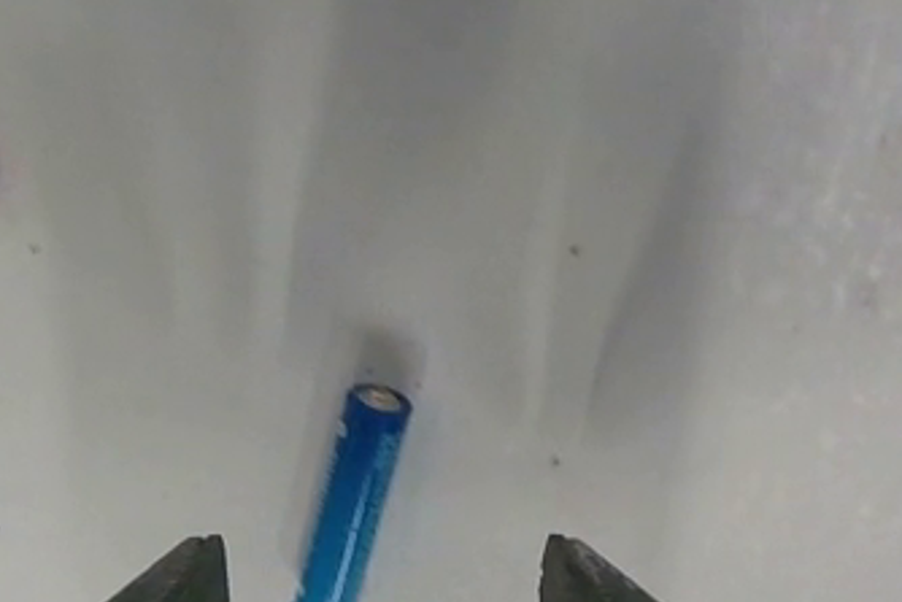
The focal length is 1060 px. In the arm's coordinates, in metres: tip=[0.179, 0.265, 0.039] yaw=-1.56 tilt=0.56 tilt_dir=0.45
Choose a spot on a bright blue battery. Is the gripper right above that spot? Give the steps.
Bright blue battery: at (374, 411)
Going straight down, the gripper lands at: (425, 486)
Offset right in the image ≈ -0.006 m
Offset up in the image ≈ 0.016 m
Image right, in the arm's axes = (cos(yaw), sin(yaw)) = (cos(-1.56), sin(-1.56)) = (0.011, -1.000)
Image up, in the arm's axes = (-sin(yaw), cos(yaw)) = (1.000, 0.011)
Move = offset right × image right + offset up × image up = -0.006 × (0.011, -1.000) + 0.016 × (1.000, 0.011) = (0.016, 0.006) m
New position = tip + move = (0.179, 0.265) + (0.016, 0.006) = (0.195, 0.271) m
Length of the move = √(0.016² + 0.006²) = 0.017 m
Lined up (within 0.02 m)? 0.017 < 0.02, so yes
